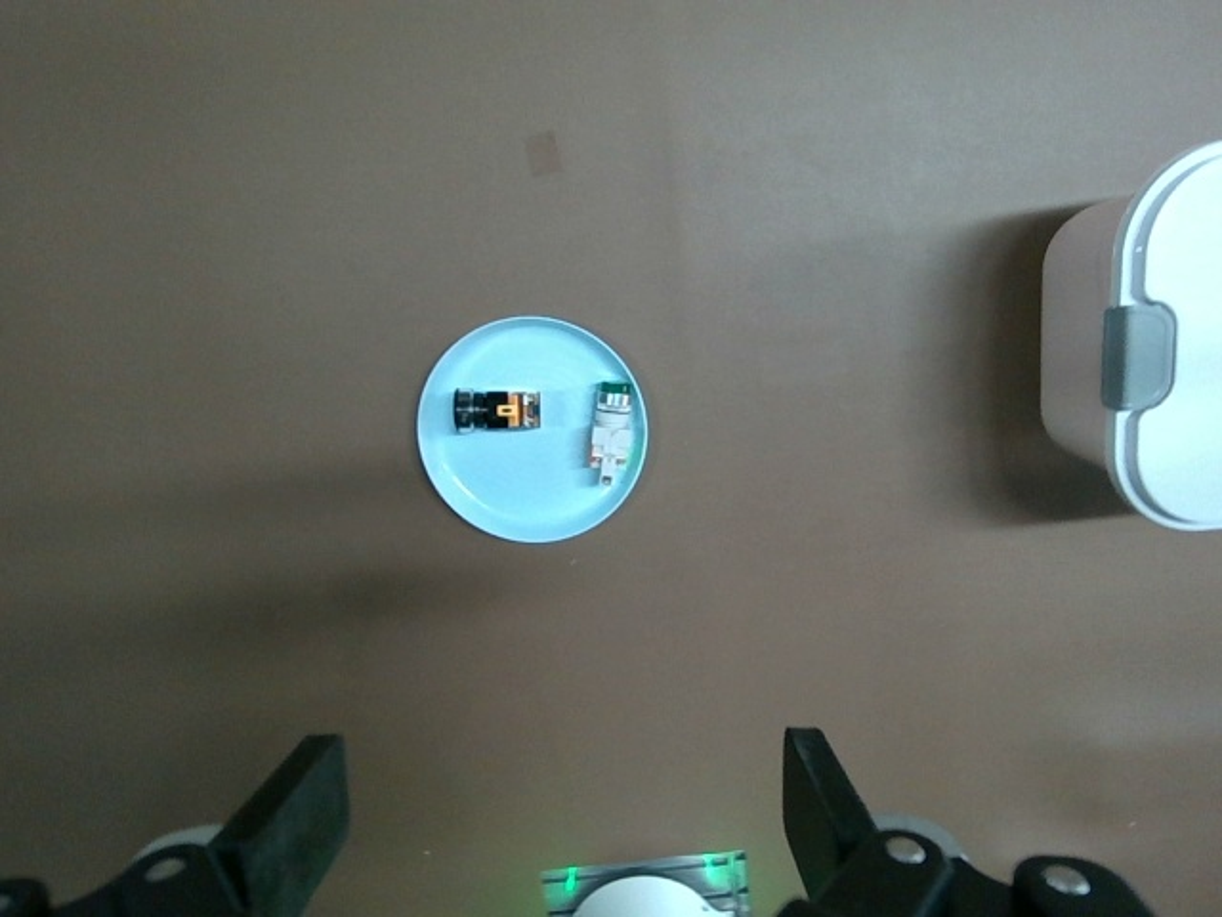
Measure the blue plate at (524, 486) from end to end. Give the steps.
Real span ≈ 18.7 cm
Edges: (417, 429), (646, 429)
Span in pixels = 646 - 417 = 229 px
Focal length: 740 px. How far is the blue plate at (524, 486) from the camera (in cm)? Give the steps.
Distance = focal length · real span / span in pixels = 740 · 18.7 / 229 = 60.4 cm
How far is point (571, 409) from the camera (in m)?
0.608
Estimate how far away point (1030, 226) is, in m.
0.575
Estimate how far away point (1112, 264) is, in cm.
45.4
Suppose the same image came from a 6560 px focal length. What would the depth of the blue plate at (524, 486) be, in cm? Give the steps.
Distance = focal length · real span / span in pixels = 6560 · 18.7 / 229 = 535.7 cm
